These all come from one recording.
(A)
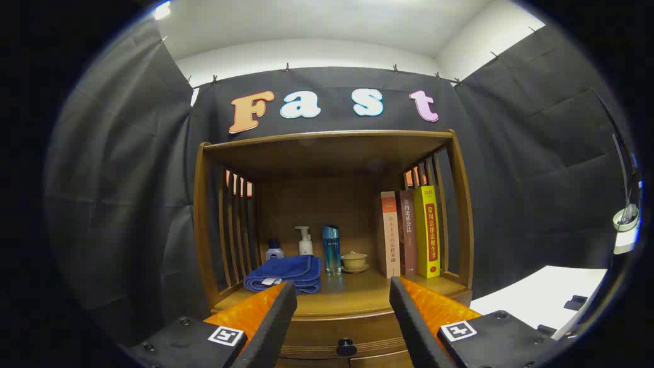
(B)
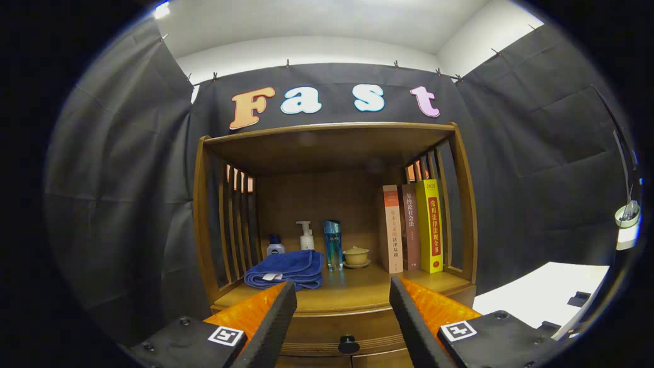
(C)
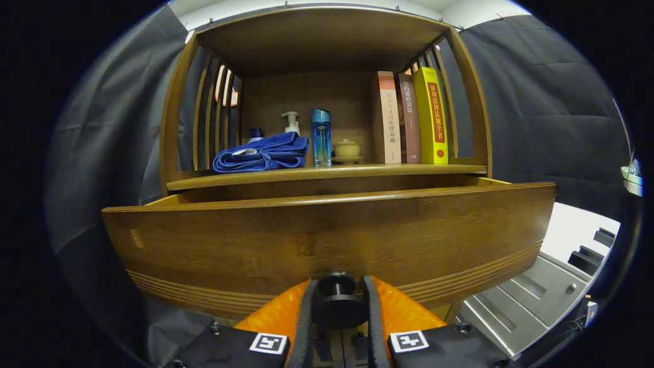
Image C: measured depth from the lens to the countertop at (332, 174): 11.0 in.
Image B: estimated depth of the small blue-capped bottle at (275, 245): 25.6 in.
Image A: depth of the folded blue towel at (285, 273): 18.3 in.
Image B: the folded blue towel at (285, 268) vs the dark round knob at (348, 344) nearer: The dark round knob.
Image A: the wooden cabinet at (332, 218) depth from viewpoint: 28.6 in.
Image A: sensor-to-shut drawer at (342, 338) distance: 11.5 in.
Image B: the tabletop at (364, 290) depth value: 15.8 in.
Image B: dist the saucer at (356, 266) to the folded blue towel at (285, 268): 9.7 in.
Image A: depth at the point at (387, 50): 65.7 in.
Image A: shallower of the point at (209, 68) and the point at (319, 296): The point at (319, 296).
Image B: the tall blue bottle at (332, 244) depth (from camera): 25.2 in.
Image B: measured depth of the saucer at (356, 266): 23.5 in.
